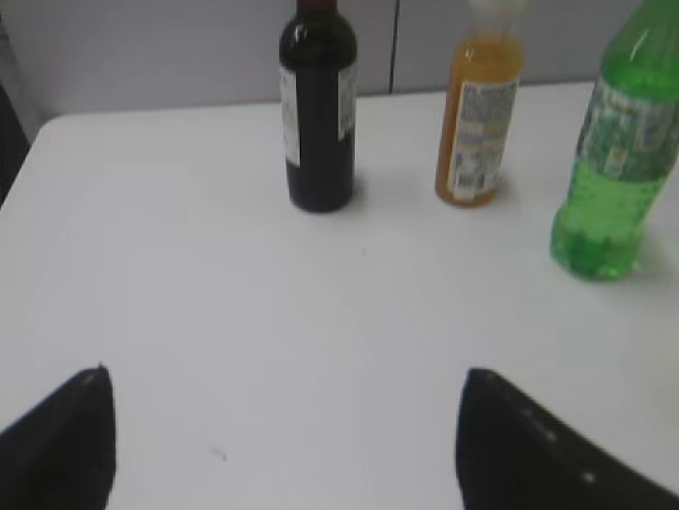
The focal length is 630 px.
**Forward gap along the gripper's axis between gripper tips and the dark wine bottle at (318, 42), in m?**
Looks like 0.374 meters.

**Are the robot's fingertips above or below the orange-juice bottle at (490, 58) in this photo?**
In the photo, the robot's fingertips are below the orange-juice bottle at (490, 58).

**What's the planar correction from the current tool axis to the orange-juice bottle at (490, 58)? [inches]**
Move the gripper 5.8 inches right and 1.7 inches up.

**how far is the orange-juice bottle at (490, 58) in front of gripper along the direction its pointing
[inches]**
14.2 inches.

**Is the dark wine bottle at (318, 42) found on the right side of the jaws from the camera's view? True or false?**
True

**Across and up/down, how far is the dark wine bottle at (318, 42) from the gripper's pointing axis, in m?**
The in-plane displacement from the gripper axis to the dark wine bottle at (318, 42) amounts to 0.028 meters right and 0.053 meters up.

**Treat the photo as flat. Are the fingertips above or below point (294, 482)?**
In the photo, the fingertips are above point (294, 482).

